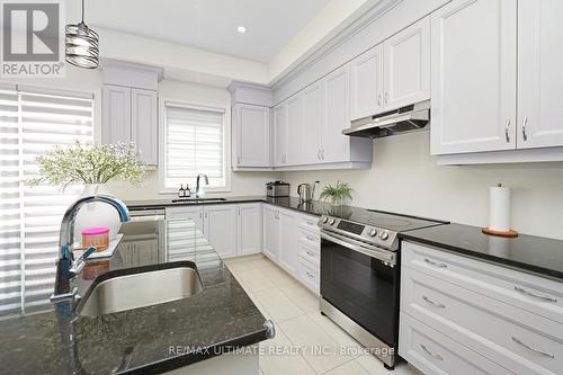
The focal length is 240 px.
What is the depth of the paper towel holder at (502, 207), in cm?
153.8
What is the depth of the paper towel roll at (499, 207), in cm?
154.6
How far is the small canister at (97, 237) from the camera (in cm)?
121.5
